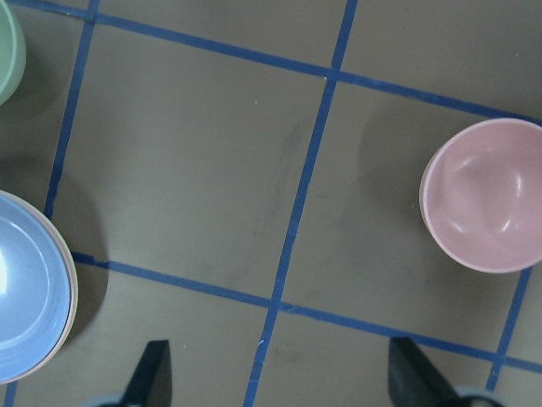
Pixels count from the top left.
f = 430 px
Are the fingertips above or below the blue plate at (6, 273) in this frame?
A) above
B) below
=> B) below
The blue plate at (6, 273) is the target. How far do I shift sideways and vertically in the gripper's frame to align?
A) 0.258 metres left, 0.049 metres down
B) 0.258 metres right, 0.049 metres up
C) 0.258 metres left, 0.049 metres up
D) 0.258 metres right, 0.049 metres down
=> A) 0.258 metres left, 0.049 metres down
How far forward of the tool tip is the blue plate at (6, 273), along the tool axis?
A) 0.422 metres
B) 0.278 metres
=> B) 0.278 metres
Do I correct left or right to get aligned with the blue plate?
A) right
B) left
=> B) left
